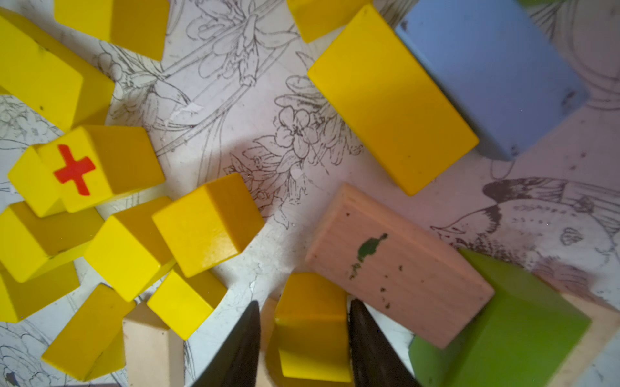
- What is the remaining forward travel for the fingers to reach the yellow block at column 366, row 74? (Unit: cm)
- About 2.6 cm along the axis.
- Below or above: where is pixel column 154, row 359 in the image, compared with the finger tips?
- Pixel column 154, row 359 appears below the finger tips in the image.
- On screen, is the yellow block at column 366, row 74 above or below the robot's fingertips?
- In the image, the yellow block at column 366, row 74 is above the robot's fingertips.
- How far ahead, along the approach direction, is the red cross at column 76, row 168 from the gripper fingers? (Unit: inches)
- Around 0.9 in forward.
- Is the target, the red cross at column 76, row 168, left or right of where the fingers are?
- Left.
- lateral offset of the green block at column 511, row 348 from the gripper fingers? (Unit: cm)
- Should be 7.0 cm right.
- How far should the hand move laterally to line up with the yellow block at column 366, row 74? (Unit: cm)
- About 2.2 cm right, I think.
